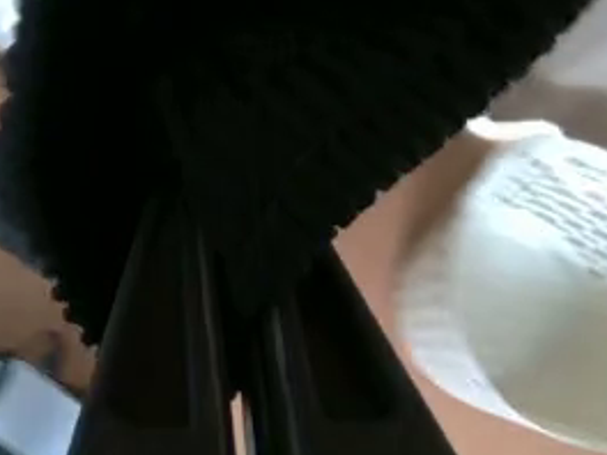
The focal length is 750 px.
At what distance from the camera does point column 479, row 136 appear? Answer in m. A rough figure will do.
1.42 meters

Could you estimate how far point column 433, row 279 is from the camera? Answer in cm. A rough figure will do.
110 centimeters

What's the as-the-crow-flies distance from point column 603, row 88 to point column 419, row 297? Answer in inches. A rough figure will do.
16 inches

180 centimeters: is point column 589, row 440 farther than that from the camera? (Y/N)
N

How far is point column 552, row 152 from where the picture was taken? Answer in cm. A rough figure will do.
109 centimeters

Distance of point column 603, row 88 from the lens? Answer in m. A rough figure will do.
1.21 meters

